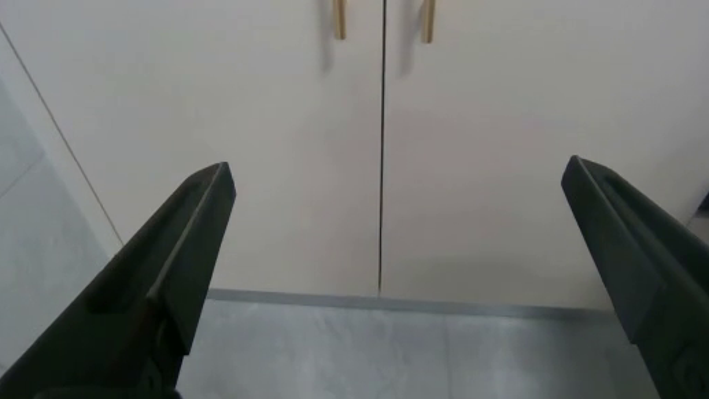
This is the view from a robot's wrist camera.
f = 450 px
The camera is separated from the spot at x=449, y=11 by 39.6 centimeters.
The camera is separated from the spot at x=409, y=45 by 42.1 centimeters.
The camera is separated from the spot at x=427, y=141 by 49.4 centimeters.
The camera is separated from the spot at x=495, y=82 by 44.0 centimeters.
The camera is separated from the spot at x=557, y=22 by 39.5 centimeters.
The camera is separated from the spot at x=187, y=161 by 54.4 centimeters.
